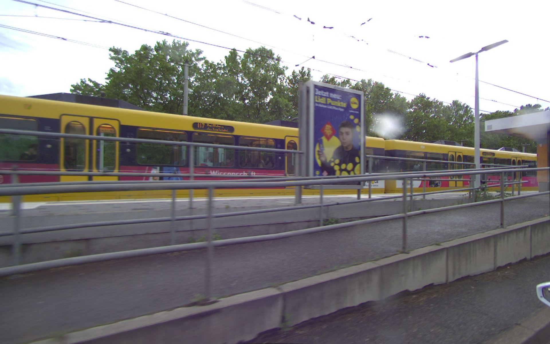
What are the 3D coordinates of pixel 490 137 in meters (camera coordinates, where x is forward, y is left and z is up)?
(51.28, -38.87, 6.44)

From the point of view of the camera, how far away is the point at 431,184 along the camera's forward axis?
16.1 m

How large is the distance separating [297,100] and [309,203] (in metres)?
1.78

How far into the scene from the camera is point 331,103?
17.2 feet

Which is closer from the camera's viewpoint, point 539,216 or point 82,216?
point 82,216

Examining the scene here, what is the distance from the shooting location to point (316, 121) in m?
5.09

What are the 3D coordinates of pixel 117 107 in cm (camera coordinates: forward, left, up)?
(846, 480, 190)

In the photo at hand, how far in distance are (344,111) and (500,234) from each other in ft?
10.3

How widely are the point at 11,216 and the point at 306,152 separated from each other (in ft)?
13.0

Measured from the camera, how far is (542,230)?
5.10 metres

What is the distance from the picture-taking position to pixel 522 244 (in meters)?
4.67

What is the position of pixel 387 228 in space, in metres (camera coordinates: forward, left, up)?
(4.59, -1.80, -0.86)

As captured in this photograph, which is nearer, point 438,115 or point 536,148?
point 536,148

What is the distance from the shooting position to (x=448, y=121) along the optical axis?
52401 millimetres

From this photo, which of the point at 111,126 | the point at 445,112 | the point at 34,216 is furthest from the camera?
the point at 445,112

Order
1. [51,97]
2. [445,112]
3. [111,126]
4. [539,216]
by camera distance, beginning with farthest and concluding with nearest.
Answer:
[445,112] → [111,126] → [51,97] → [539,216]

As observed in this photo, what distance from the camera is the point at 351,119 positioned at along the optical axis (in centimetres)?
552

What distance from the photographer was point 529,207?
609cm

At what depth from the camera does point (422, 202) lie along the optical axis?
6472 millimetres

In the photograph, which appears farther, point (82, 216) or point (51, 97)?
point (51, 97)

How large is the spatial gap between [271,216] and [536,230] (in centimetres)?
472

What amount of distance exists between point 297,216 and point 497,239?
120 inches

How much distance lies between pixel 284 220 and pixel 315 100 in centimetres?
213
